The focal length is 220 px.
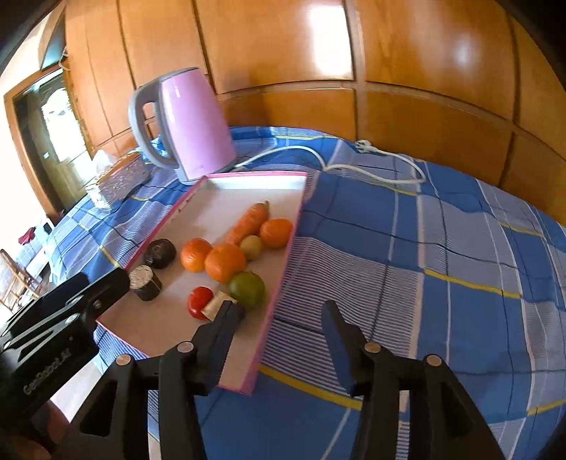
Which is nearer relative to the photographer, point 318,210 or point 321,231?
point 321,231

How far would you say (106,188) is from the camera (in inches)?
15.99

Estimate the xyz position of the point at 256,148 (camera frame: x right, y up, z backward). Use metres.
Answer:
(-0.052, 0.243, -0.497)

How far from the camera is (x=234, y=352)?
16.7 cm

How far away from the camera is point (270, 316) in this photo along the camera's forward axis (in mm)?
167

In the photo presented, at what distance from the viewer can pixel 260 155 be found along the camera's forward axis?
43.2 centimetres

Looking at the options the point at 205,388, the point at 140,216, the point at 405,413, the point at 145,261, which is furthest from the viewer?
the point at 140,216

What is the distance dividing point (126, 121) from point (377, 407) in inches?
43.73

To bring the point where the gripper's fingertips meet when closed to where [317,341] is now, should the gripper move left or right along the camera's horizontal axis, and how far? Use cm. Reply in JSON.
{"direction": "right", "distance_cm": 3.2}

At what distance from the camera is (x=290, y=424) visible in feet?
0.400

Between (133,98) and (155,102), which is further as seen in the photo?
(155,102)

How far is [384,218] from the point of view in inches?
10.50

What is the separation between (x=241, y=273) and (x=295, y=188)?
185mm

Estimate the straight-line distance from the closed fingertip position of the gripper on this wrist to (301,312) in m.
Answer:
0.069

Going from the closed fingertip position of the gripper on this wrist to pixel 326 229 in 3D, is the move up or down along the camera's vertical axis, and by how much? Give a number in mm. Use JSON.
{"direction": "up", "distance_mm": 58}

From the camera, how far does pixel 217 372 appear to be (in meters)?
0.076

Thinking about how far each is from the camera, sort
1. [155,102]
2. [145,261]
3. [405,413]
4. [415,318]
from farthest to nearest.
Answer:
[155,102] → [145,261] → [415,318] → [405,413]

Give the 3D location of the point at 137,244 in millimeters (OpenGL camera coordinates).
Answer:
(-227, 4, -297)

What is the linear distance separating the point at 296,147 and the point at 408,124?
25.7 cm

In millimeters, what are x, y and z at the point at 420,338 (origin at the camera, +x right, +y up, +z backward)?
(127, -82, -152)

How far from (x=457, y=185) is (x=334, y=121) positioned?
11.79 inches

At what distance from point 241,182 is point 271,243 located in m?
0.161

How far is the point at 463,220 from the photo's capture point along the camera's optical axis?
239mm

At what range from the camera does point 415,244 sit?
23.1 centimetres

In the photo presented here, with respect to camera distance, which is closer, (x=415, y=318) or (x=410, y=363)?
(x=410, y=363)

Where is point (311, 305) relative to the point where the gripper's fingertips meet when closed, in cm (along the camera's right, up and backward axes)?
(3.0, -1.8, -6.6)

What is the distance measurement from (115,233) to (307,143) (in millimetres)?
456
